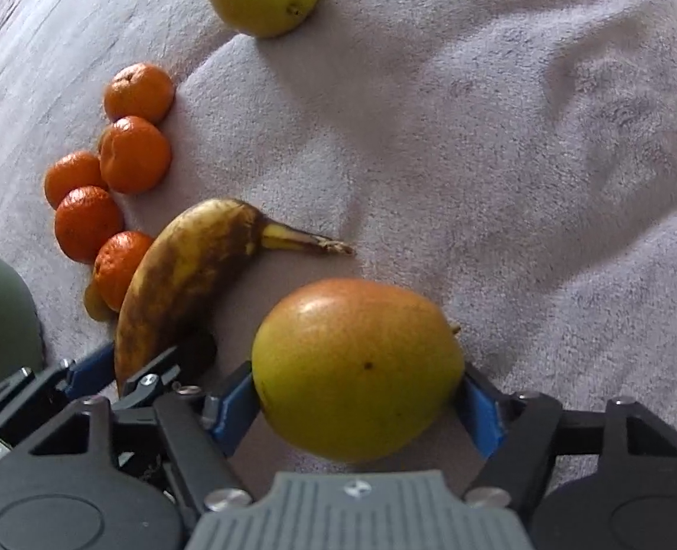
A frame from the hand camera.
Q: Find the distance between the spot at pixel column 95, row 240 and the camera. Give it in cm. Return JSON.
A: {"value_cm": 23.6}
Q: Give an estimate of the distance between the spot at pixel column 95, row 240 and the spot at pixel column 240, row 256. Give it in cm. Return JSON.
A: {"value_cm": 11.1}
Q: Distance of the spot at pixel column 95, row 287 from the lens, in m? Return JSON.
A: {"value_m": 0.231}
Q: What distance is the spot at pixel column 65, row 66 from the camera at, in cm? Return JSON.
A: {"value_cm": 37.3}
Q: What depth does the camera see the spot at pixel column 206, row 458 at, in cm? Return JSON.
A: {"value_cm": 7.0}
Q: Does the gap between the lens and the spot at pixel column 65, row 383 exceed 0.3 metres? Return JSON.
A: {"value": false}
